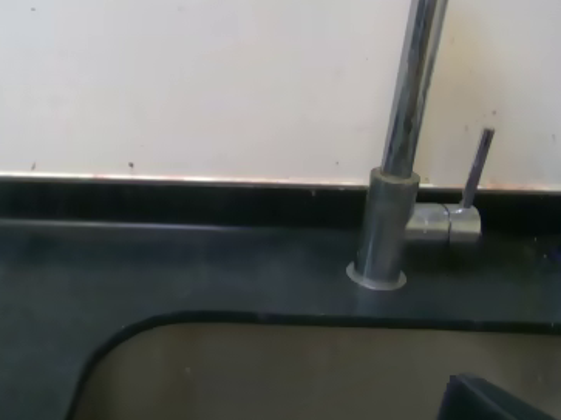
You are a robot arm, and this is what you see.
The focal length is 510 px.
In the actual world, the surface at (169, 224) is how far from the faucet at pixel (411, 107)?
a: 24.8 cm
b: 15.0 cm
a

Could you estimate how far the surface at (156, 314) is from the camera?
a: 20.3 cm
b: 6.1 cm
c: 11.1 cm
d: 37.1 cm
d

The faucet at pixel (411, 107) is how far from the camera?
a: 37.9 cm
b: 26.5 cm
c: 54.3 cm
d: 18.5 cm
a

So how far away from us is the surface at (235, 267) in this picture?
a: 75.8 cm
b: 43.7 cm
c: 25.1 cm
b

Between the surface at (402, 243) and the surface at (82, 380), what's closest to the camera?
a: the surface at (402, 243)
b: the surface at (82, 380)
b

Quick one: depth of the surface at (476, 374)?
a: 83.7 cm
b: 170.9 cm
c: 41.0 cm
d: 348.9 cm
c

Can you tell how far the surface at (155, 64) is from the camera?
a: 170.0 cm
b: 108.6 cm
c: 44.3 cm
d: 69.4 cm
c

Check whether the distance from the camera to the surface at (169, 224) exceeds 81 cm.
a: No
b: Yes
a

